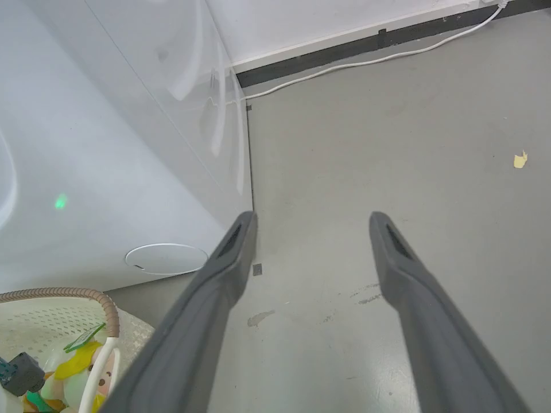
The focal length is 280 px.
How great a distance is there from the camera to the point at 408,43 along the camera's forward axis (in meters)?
0.693

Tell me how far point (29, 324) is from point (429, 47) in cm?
99.8

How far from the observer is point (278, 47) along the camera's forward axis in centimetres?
71.1

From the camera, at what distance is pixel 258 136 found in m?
0.682

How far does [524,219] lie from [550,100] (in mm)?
308

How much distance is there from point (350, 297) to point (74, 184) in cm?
37.6

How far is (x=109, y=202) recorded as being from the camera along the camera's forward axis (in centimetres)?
31.3

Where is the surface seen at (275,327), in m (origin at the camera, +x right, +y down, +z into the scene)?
(0.001, 0.186, 0.435)

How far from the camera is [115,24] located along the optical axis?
24.3 centimetres

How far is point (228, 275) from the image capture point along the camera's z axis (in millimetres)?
83

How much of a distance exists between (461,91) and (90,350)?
2.743 ft

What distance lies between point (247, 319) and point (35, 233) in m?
0.298

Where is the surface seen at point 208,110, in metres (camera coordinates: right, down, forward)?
(-0.101, -0.146, 0.438)

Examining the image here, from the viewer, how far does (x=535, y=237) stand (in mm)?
391

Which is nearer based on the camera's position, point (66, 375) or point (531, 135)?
point (66, 375)

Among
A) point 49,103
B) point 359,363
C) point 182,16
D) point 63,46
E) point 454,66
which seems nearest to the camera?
point 63,46

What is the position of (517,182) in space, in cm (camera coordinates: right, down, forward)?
(42.3, -4.3, 44.3)

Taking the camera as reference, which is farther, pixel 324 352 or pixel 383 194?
pixel 383 194

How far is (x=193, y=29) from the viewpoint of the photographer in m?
0.466

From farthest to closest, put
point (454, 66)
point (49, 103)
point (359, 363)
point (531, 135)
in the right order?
point (454, 66) > point (531, 135) > point (359, 363) > point (49, 103)

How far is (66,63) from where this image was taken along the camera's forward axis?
0.631 ft

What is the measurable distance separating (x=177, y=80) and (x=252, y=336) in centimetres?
37.2
